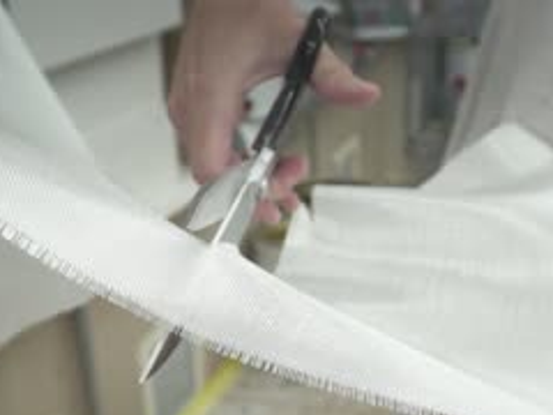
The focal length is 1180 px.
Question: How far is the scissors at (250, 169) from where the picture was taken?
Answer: It's about 26.6 in away.

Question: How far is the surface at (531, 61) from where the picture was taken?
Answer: It's about 35.6 in away.

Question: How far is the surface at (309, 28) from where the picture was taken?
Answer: It's about 28.3 in away.

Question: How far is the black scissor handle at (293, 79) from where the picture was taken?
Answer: It's about 28.1 in away.

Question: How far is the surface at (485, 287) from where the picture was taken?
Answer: It's about 27.7 in away.

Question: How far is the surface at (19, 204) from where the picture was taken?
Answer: It's about 20.9 in away.

